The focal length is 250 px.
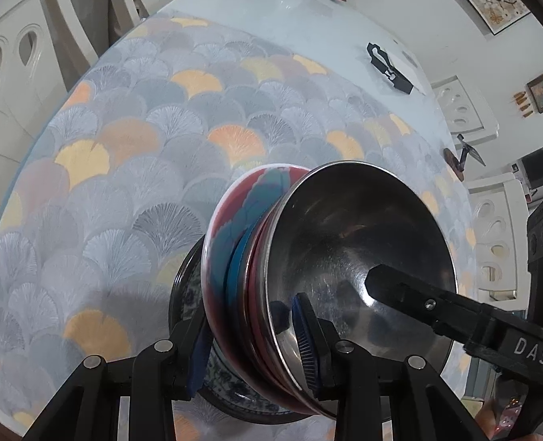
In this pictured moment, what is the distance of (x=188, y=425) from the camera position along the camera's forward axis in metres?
0.13

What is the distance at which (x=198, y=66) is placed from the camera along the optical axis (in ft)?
0.76

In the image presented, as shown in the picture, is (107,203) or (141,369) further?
(107,203)

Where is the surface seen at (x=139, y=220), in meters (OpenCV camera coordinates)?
(-0.101, -0.001, 0.168)

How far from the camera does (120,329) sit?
0.458 ft

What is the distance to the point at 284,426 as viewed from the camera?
0.16m

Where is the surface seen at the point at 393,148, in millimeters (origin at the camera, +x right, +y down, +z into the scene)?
(184, -109, 327)

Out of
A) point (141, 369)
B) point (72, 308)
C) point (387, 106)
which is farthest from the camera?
point (387, 106)

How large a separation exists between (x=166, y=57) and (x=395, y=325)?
0.33 metres

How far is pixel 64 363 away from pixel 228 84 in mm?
308

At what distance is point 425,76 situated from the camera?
66.2 cm

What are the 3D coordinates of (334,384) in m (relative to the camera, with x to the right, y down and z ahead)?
(0.021, 0.050, 0.062)

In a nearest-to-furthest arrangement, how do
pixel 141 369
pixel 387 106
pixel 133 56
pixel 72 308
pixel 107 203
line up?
pixel 141 369
pixel 72 308
pixel 107 203
pixel 133 56
pixel 387 106

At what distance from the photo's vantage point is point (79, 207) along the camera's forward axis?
0.487 feet

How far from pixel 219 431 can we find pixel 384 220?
0.675ft

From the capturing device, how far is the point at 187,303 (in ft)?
0.48

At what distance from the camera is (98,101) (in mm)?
173

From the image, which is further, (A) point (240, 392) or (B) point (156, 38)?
(B) point (156, 38)

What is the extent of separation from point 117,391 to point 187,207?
0.15m

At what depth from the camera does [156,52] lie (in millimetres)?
214

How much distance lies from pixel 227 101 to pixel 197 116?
3.9cm
